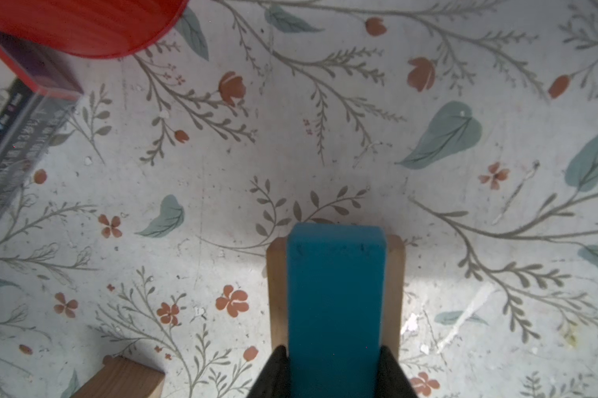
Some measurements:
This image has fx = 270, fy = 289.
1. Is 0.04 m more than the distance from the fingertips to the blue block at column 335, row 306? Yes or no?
yes
